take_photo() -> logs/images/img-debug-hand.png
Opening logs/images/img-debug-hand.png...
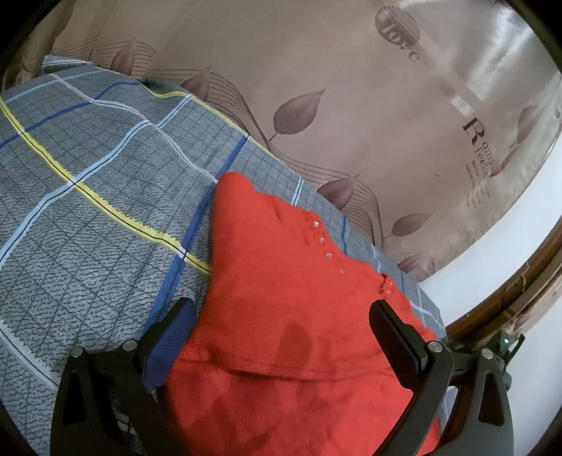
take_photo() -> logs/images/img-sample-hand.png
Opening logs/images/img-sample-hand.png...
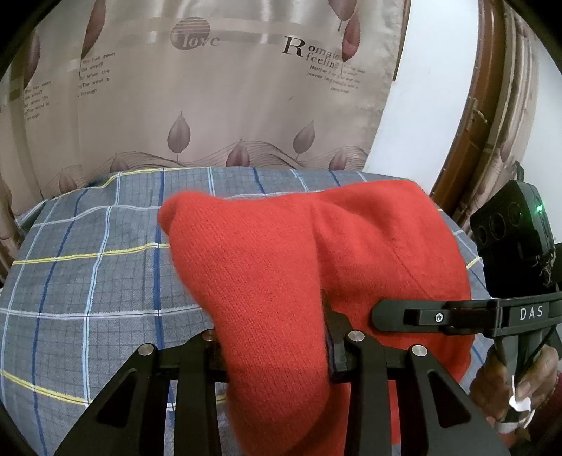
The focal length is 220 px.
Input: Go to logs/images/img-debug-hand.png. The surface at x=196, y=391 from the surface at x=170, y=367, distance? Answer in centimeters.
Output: 2 cm
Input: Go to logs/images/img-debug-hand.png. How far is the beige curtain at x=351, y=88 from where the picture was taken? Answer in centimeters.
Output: 24 cm
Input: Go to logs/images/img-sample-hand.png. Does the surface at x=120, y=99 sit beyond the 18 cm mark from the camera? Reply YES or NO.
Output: YES
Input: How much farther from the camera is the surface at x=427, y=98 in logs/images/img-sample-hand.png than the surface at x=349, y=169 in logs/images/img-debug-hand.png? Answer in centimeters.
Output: 16 cm
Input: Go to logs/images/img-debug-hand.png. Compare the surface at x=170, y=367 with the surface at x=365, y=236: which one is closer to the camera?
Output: the surface at x=170, y=367
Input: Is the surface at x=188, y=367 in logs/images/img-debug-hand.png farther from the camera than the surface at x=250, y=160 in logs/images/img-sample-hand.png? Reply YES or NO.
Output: NO
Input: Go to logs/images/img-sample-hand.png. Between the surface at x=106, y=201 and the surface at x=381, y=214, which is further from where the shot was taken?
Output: the surface at x=106, y=201
